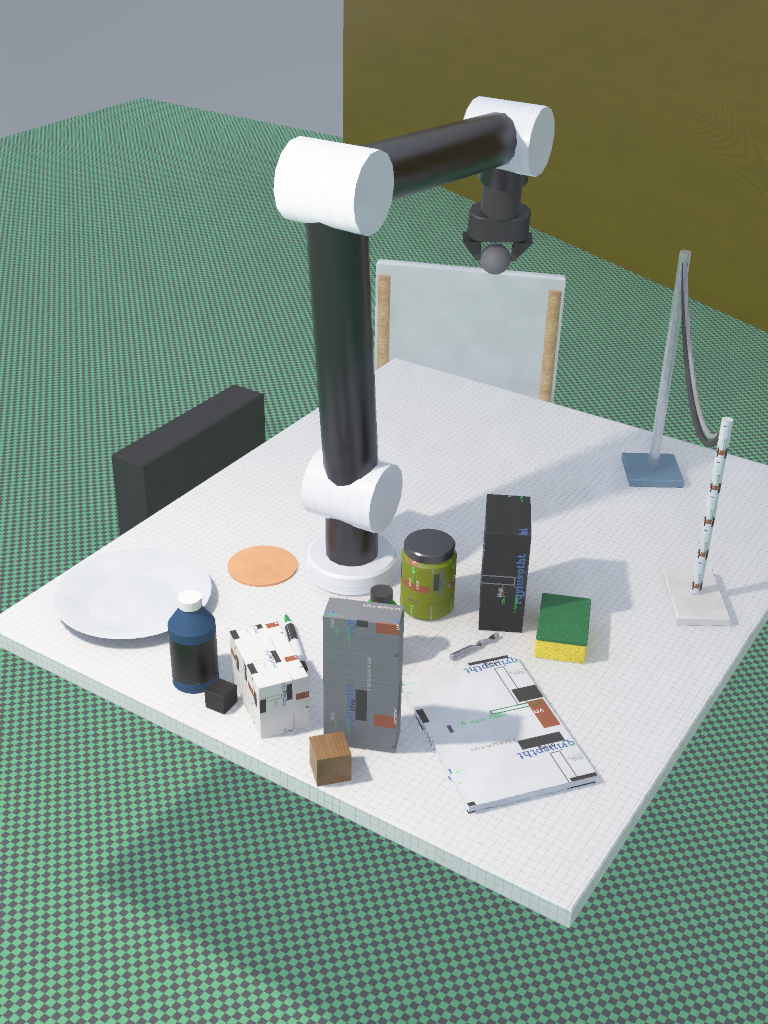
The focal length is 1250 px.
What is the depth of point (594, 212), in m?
5.20
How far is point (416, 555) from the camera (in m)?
1.72
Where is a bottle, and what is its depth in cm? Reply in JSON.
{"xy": [192, 644], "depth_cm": 158.9}
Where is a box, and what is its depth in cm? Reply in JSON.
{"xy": [505, 563], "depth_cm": 169.6}
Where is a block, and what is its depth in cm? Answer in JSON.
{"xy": [221, 696], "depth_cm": 158.3}
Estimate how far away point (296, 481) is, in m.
2.10
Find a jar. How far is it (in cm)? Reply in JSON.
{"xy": [428, 574], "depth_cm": 172.8}
